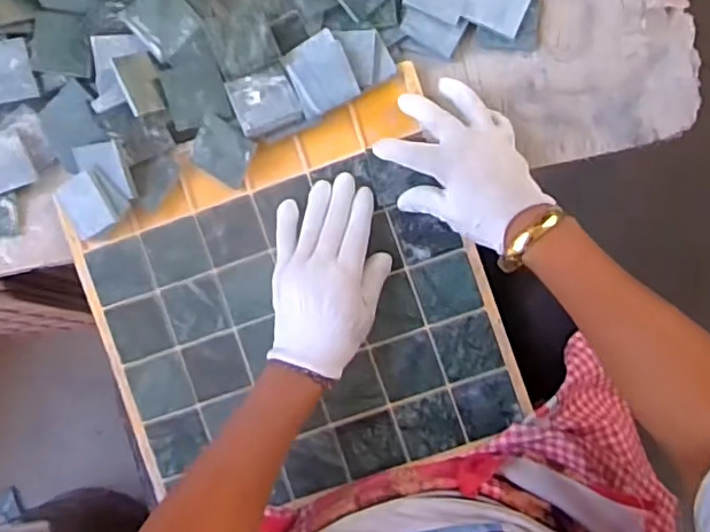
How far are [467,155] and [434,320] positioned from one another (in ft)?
0.48

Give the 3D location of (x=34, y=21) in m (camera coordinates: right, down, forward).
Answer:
(-0.279, -0.214, 0.559)

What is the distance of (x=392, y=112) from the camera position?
532 mm

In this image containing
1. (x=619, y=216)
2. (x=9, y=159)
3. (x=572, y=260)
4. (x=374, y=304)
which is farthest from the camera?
(x=619, y=216)

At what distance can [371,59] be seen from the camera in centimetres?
52.3

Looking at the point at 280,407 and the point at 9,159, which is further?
the point at 9,159

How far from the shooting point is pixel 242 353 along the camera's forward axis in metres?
0.56

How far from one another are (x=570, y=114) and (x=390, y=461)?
12.96 inches

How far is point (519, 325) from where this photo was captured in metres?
0.59

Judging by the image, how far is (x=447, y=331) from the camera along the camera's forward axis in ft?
1.77

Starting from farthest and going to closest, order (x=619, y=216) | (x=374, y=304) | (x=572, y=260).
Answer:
(x=619, y=216)
(x=374, y=304)
(x=572, y=260)

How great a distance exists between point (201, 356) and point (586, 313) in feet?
1.05

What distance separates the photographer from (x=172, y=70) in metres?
0.54

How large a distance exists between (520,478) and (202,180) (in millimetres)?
361

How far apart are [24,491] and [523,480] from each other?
36.07 inches

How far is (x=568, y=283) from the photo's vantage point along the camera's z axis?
0.46 metres

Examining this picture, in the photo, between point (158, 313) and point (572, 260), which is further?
point (158, 313)

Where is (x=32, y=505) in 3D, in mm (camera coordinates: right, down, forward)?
(-527, 391, 1080)

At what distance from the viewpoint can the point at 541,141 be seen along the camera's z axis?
53.0 cm

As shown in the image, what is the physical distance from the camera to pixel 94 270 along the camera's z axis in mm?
576

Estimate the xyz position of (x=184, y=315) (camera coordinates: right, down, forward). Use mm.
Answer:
(-149, 43, 567)

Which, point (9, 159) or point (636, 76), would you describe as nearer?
point (636, 76)

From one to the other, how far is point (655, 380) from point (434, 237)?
0.20 m
